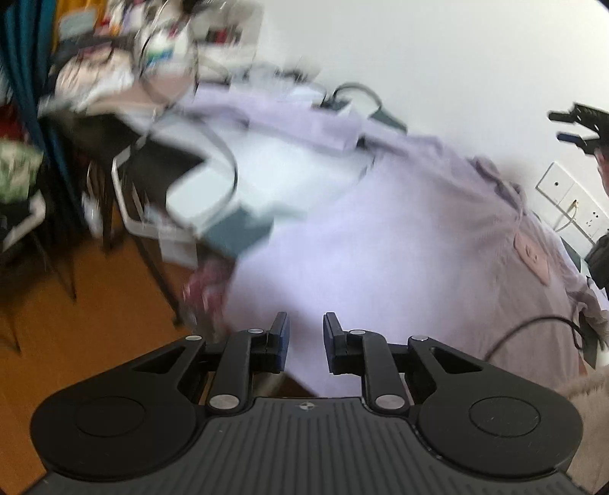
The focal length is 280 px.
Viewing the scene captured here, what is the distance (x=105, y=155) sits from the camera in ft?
1.281

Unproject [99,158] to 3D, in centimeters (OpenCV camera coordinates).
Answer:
(-37.4, -16.6, 39.5)

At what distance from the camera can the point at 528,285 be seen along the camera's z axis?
0.378 meters

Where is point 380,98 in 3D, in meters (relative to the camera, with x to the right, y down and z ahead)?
(0.205, -0.411, 0.669)

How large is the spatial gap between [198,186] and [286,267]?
6.89 inches

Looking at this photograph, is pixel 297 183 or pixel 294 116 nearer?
pixel 297 183

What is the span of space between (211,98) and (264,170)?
0.206m

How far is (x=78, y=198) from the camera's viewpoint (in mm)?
894

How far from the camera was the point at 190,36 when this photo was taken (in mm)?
587

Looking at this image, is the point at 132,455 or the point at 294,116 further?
the point at 294,116

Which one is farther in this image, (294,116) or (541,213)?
(541,213)

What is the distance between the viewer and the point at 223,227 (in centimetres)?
32.6

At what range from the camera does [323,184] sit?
41.8 cm

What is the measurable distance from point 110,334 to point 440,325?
1017mm

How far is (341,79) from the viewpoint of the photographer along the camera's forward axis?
0.686 metres

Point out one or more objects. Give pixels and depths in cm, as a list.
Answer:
- pale lilac garment (381, 236): 35.9 cm

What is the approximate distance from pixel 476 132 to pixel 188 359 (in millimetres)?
773

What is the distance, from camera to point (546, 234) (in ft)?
1.797
